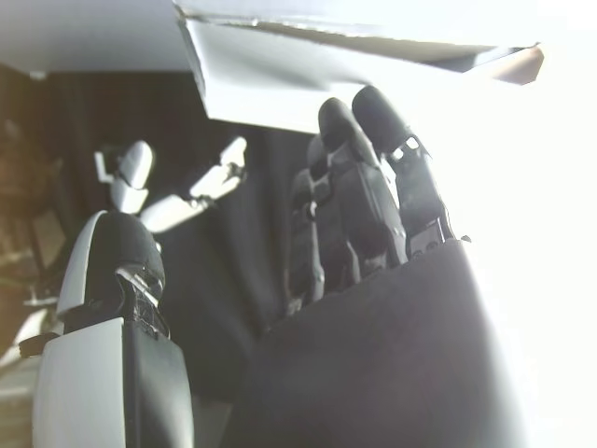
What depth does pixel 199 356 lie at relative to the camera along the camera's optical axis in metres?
0.956

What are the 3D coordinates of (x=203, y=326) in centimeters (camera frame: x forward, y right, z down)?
(93.1, -35.0, 26.7)

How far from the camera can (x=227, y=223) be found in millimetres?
852

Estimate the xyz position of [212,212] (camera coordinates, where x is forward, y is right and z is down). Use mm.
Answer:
(844, -294, -71)

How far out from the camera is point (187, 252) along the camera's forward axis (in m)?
0.871

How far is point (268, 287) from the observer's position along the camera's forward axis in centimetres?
90.2

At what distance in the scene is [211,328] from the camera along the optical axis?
0.933 m

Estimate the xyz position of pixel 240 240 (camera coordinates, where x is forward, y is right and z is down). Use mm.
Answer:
(864, -223, 6)

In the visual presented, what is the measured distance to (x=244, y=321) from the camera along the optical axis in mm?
930

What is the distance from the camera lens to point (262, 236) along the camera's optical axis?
861 millimetres

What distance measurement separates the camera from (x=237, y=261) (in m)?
0.881

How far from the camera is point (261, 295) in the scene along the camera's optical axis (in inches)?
35.79
